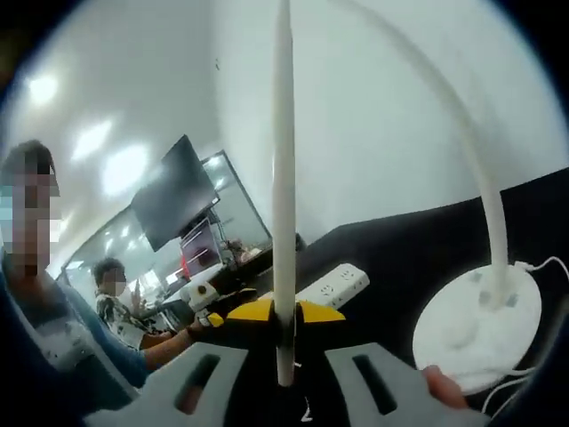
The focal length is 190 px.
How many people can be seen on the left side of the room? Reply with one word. Two
camera to pixel (284, 235) distance pls Approximately 3.5 in.
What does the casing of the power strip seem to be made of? It seems to be made of white plastic.
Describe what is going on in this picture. A gripper with yellow tips is held over a black surface, near a white power strip and a round white base with a curved stem. A pale vertical rod or tube runs down the middle of the view. On the left are people in a brightly lit room, with dark screens behind them.
Compare the dark screen near (172, 199) with the power strip near (333, 285): which one is closer to the camera? The power strip.
